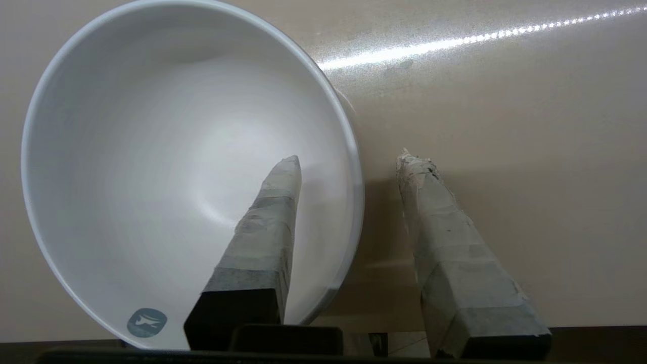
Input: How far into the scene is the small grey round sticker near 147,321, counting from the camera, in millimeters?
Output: About 118 mm
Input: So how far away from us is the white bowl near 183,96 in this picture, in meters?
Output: About 0.13 m
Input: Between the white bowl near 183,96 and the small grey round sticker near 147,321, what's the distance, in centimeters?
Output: About 9 cm
